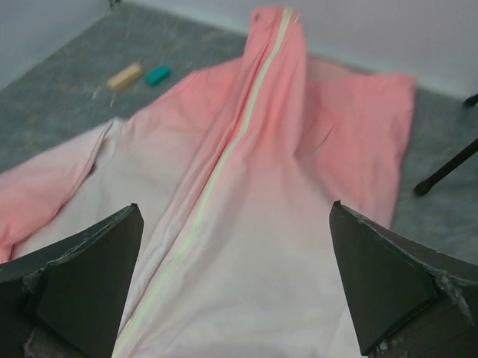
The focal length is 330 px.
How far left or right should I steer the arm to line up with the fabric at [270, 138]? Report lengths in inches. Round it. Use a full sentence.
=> The side-to-side move that centers the gripper on the fabric at [270, 138] is 2 in to the right.
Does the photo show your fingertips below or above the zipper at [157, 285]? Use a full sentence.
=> In the photo, the fingertips are above the zipper at [157, 285].
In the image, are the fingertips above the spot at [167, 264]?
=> Yes.
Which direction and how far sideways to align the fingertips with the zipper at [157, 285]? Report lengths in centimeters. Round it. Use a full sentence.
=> With respect to the gripper tips, the lateral displacement of the zipper at [157, 285] is 10 cm to the left.
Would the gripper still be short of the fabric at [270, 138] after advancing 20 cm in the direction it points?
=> Yes.
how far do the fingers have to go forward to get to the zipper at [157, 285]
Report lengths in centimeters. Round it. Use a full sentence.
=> The approach depth from the fingertips to the zipper at [157, 285] is about 8 cm.
